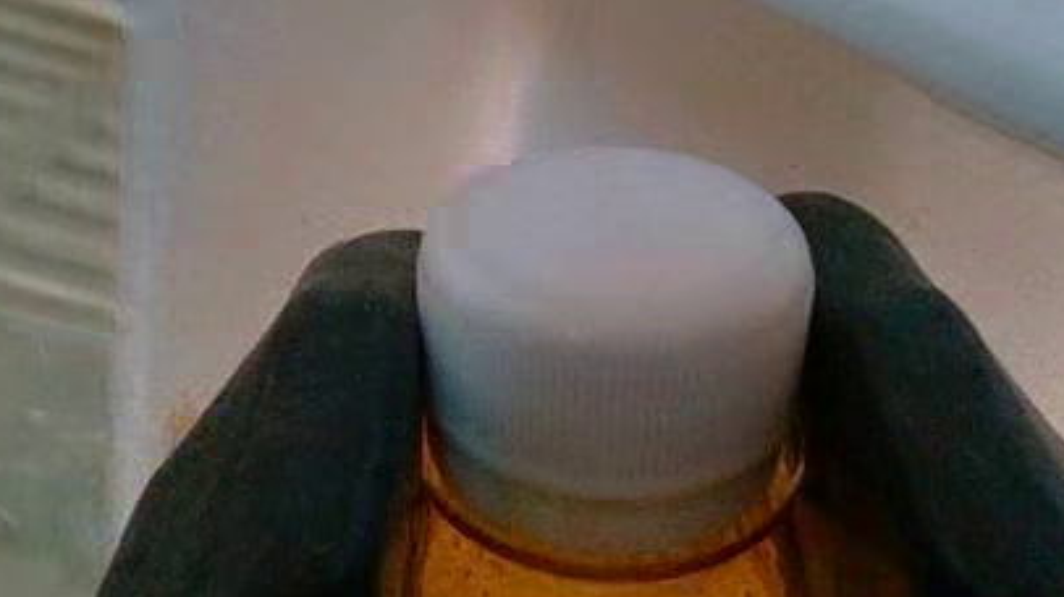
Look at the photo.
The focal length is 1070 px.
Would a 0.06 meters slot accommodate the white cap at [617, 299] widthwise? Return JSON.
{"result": true}
